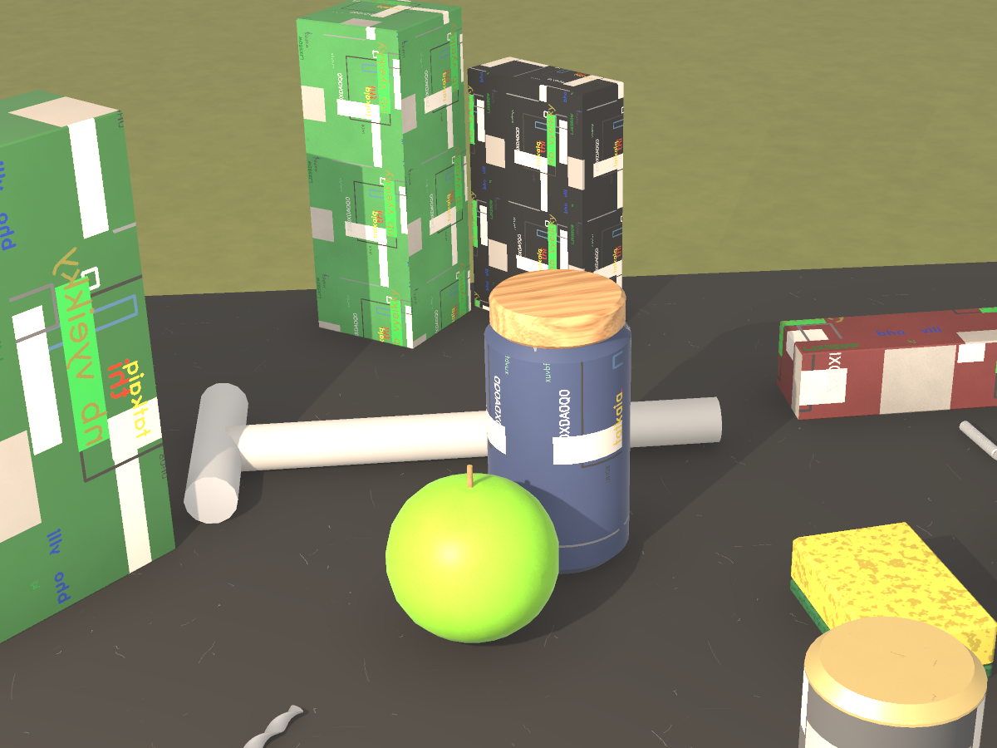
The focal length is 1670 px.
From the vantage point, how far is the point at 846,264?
287.4 cm

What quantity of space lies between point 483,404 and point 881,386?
8.81 inches

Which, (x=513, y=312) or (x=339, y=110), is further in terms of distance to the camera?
(x=339, y=110)

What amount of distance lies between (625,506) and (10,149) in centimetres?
32.1

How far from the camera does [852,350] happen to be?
0.916 meters

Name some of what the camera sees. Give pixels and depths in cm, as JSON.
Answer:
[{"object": "sponge", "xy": [886, 584], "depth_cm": 72.5}]

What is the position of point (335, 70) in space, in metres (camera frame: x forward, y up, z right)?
(0.979, 0.178, -0.096)

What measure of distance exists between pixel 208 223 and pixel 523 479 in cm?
245.7

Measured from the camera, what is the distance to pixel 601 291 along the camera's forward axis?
76.1cm

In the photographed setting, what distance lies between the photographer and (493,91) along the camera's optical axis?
3.323ft

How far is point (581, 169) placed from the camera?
982 mm

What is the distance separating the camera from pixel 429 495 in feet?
2.377

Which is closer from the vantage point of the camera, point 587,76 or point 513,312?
point 513,312

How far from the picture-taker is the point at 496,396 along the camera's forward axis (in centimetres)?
76.3

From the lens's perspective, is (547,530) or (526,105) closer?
(547,530)

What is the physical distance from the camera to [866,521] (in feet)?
2.722

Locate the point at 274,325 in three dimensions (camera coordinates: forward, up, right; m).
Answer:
(1.070, 0.031, -0.143)

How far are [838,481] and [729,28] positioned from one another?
145.97 inches
